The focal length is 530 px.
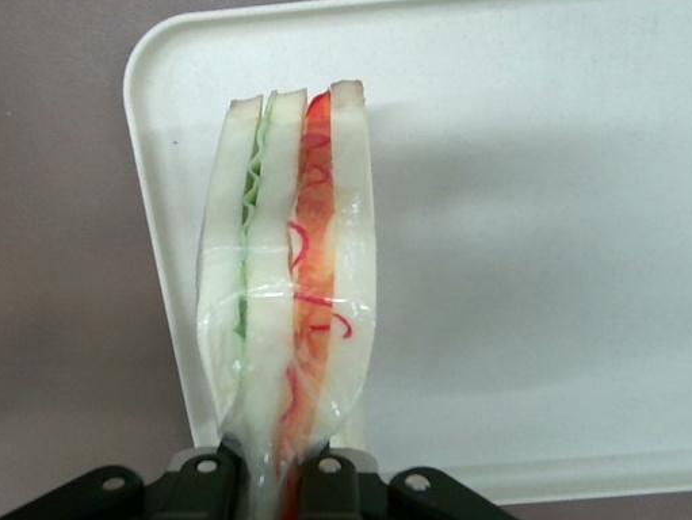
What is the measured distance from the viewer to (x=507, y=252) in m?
0.263

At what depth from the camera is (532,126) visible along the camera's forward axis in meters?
0.244

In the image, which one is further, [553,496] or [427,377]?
[553,496]

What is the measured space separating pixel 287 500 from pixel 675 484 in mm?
284

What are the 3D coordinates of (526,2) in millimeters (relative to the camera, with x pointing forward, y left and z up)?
(227, -77, 111)

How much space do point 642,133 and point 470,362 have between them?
0.453 feet

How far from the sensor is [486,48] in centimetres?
23.2

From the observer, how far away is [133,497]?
0.107 m

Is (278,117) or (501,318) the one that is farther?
(501,318)

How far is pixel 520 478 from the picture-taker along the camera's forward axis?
0.306 m

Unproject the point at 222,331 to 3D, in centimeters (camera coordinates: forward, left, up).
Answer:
(13.7, 3.2, -1.9)

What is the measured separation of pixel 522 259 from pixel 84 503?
22.0cm

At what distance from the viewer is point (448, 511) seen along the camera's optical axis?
101 mm

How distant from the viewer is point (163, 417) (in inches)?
11.39

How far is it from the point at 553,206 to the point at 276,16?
6.09 inches

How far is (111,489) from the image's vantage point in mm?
105

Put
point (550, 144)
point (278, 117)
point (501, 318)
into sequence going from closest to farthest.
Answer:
point (278, 117) < point (550, 144) < point (501, 318)

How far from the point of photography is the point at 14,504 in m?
0.305

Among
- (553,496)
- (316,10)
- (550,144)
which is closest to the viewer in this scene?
(316,10)

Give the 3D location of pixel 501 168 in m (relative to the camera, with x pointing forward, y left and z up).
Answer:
(0.249, -0.073, 0.043)

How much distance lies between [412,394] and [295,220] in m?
0.170

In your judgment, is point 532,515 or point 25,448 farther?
point 532,515

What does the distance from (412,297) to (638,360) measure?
0.129 meters
